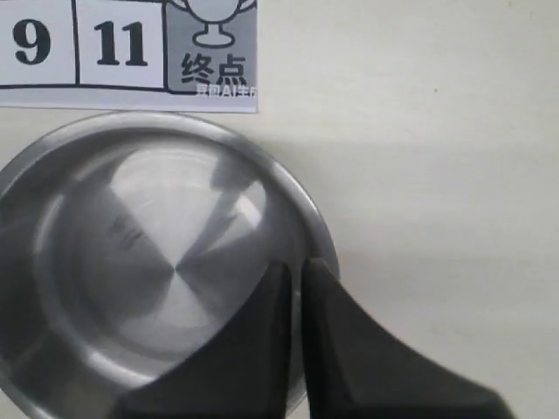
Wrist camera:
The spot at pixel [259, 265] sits 248 millimeters from the camera.
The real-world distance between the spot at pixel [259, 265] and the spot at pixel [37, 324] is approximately 125 millimeters.
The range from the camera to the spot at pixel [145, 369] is 254 millimeters.
